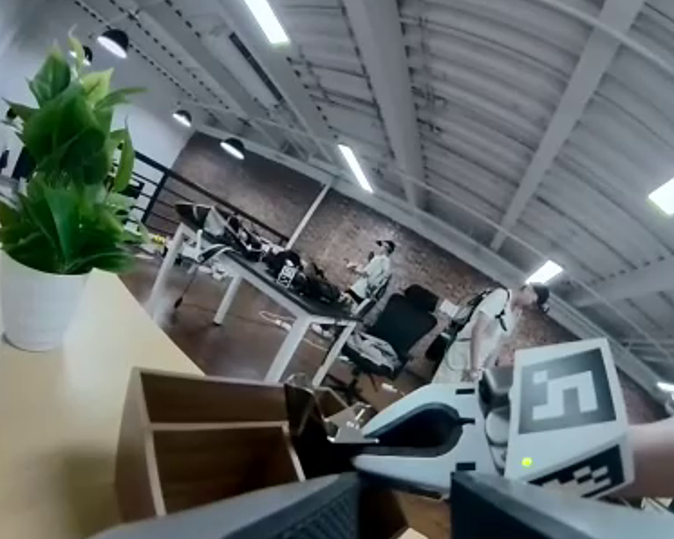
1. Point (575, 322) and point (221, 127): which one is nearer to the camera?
Point (575, 322)
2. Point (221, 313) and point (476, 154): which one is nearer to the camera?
Point (221, 313)
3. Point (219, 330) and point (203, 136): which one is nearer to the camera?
Point (219, 330)
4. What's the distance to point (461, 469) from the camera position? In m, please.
0.13 m
